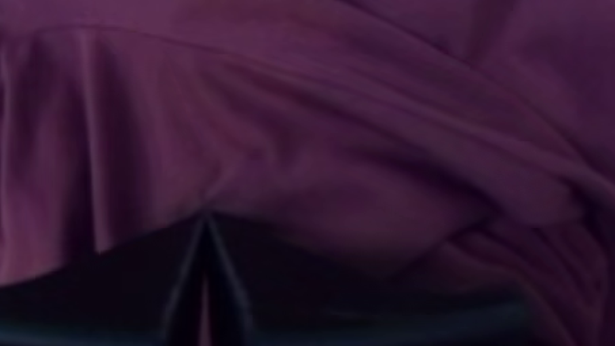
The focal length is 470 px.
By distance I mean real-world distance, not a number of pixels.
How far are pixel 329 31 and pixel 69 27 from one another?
0.071 metres

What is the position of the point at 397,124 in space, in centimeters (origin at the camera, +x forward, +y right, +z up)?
(9.4, 1.8, 0.9)

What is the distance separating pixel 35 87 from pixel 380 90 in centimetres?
9.1

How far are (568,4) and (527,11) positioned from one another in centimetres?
1.1

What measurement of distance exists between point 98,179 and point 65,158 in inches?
0.52

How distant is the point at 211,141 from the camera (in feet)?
0.339

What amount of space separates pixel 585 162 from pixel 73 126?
0.406ft

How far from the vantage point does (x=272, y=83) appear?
99 mm

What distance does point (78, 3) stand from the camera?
0.357 feet

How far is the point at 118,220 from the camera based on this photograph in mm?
104

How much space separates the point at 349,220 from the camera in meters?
0.097

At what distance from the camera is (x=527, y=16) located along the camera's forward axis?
90mm

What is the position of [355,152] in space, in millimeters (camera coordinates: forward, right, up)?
(97, 10, 4)

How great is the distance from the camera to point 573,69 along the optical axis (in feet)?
0.291

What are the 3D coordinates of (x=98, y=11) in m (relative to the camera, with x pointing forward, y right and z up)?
(0.108, -0.054, 0.042)

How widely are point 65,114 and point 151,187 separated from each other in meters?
0.032

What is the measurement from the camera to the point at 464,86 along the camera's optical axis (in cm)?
9.2

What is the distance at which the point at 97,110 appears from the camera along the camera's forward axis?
0.351 feet
